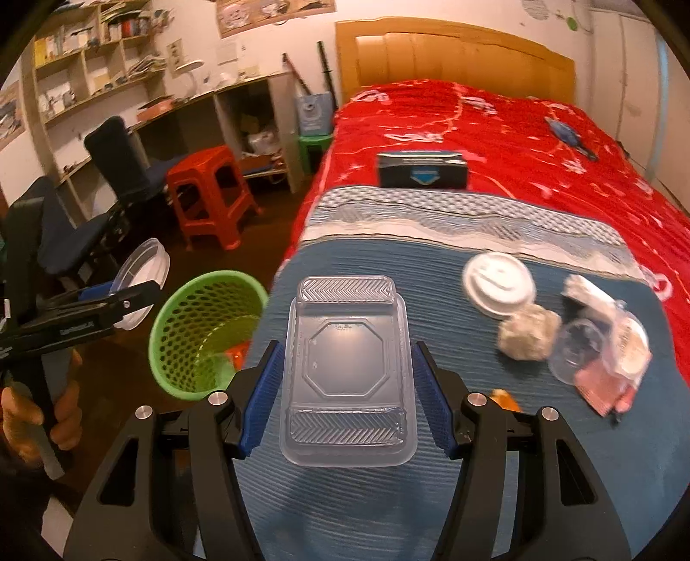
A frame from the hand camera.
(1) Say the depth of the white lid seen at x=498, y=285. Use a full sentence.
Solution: The z-distance from the camera to the white lid seen at x=498, y=285 is 26.2 centimetres.
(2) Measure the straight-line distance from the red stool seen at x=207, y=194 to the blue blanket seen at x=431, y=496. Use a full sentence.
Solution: Taking depth into account, the red stool seen at x=207, y=194 and the blue blanket seen at x=431, y=496 are 127.3 centimetres apart.
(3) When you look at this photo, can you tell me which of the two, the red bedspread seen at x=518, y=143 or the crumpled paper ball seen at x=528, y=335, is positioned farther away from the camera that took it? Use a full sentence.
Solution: For the red bedspread seen at x=518, y=143 versus the crumpled paper ball seen at x=528, y=335, the deeper object is the red bedspread.
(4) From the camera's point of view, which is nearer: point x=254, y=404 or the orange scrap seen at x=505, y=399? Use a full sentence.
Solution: Of point x=254, y=404 and the orange scrap seen at x=505, y=399, the camera is closer to point x=254, y=404.
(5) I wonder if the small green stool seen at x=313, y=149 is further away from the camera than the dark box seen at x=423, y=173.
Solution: Yes
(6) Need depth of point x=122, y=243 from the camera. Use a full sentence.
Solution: The estimated depth of point x=122, y=243 from the camera is 127.1 centimetres.
